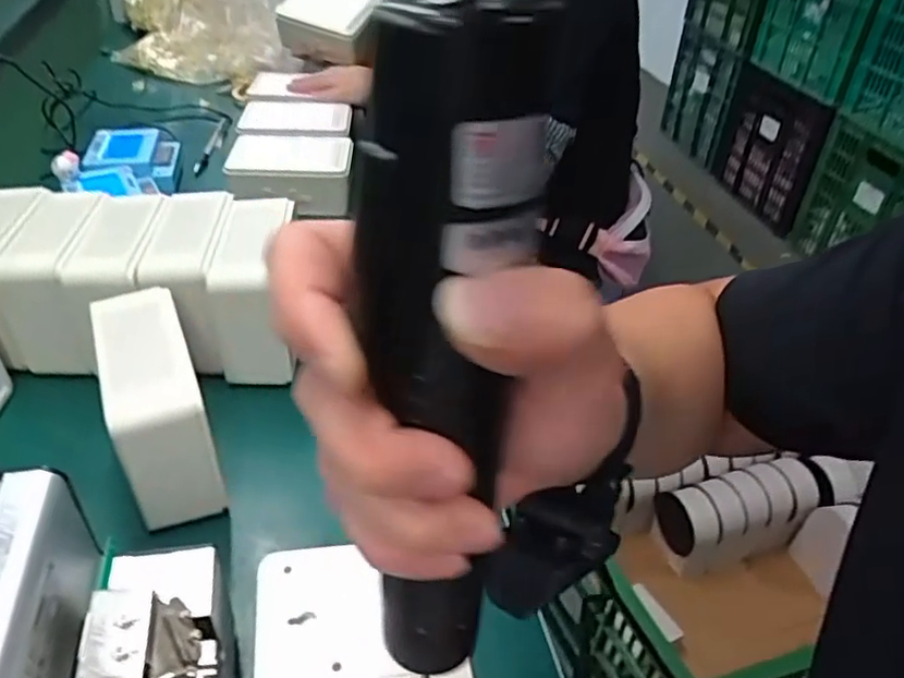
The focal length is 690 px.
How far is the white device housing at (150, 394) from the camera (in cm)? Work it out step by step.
Endpoints: (122, 294), (181, 524)
Physical size ≈ 16.1 cm
Size in the image = sqrt((181 - 122)^2 + (524 - 294)^2) = 237 px
Depth = focal length * physical size / size in the image = 690 * 16.1 / 237 = 46.9 cm
